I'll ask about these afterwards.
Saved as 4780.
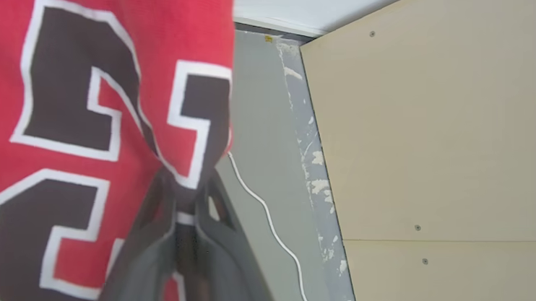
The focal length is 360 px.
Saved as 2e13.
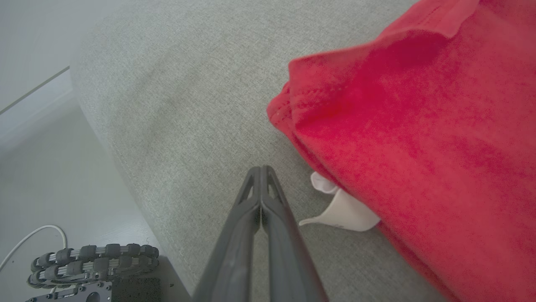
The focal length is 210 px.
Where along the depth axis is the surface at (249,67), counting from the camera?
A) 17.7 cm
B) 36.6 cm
A

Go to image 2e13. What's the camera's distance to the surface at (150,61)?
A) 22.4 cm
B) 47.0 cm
A

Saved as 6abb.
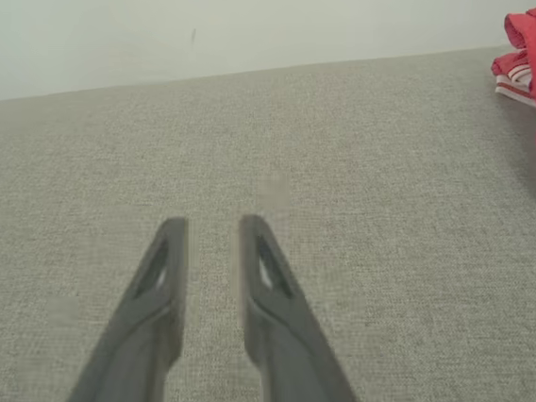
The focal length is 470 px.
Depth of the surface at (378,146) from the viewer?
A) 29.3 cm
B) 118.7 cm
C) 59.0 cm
A

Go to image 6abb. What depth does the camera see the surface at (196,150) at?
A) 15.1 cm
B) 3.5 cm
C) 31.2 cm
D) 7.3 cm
C

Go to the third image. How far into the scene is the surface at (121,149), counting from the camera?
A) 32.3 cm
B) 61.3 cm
A

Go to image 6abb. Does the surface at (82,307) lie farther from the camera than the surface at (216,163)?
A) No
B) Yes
A

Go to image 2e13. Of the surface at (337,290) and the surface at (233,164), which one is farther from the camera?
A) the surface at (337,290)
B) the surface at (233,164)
B

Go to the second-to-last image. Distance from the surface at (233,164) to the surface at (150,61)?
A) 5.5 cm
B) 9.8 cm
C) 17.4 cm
C

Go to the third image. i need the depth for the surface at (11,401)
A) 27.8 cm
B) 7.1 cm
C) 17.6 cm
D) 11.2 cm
C

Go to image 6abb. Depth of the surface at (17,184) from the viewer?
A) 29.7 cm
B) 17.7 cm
A

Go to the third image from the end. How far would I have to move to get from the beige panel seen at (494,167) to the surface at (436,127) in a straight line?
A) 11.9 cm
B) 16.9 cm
A

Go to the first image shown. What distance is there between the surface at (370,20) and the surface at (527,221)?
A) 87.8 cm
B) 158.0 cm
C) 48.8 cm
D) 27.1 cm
C

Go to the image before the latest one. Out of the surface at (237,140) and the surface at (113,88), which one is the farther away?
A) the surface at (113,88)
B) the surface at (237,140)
A

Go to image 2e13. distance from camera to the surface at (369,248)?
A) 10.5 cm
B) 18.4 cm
A

